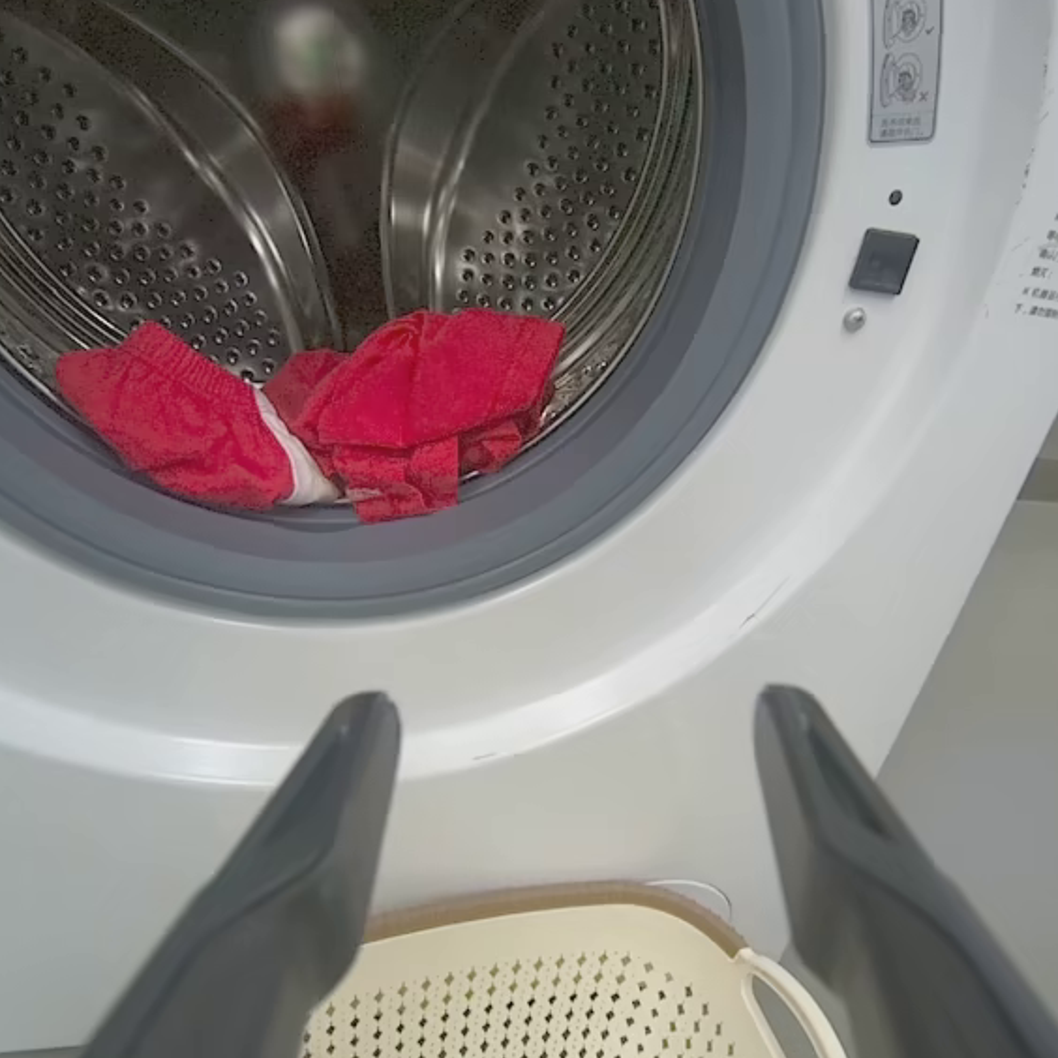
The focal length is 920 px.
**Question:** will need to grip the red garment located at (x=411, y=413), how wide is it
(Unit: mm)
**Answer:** I'd put it at 76 millimeters.

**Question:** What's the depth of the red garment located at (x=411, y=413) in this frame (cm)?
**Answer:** I'd say 40.0 centimeters.

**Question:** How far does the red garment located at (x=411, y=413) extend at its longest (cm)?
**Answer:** Probably 11.1 centimeters.

